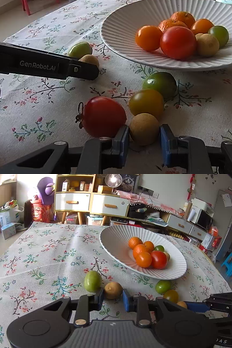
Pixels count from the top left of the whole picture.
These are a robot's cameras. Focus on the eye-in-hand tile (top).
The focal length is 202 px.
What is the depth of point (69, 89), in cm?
22.4
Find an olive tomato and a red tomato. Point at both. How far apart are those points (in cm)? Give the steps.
Olive tomato: pixel (146, 103), depth: about 16.8 cm
Red tomato: pixel (104, 116), depth: about 15.5 cm
Offset across the image: about 3.5 cm
Depth offset = 16.8 - 15.5 = 1.3 cm
Distance = sqrt(offset across the image^2 + depth offset^2) = sqrt(3.5^2 + 1.3^2) = 3.7 cm
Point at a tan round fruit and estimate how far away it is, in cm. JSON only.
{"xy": [144, 129], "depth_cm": 14.1}
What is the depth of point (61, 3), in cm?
164.5
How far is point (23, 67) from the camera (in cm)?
12.5
